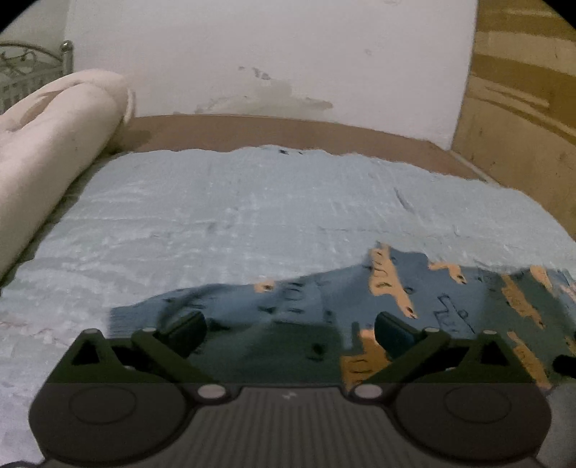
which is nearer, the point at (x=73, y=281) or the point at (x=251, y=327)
Looking at the point at (x=73, y=281) and the point at (x=251, y=327), the camera sits closer to the point at (x=251, y=327).
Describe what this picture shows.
A black gripper is in front of a crumpled blue and tan cloth item on a pale sheet, with a thick whitish roll or pillow off to the left.
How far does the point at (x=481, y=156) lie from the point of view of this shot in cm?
The range from the camera to the point at (x=481, y=156) is 103.8cm.
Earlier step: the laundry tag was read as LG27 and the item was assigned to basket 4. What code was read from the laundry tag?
LG27
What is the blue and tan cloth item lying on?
It is lying on a pale sheet spread over a flat, bed-like surface.
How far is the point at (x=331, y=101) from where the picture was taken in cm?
The distance from the camera to the point at (x=331, y=101) comes out to 119.1cm.
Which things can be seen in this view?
A blue cloth item with tan patches, a pale sheet, a thick whitish roll or pillow, part of a metal frame, and black gripper parts are in view.
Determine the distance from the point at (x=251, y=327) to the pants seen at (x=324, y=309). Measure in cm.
The distance of the point at (x=251, y=327) from the pants seen at (x=324, y=309) is about 6.0cm.
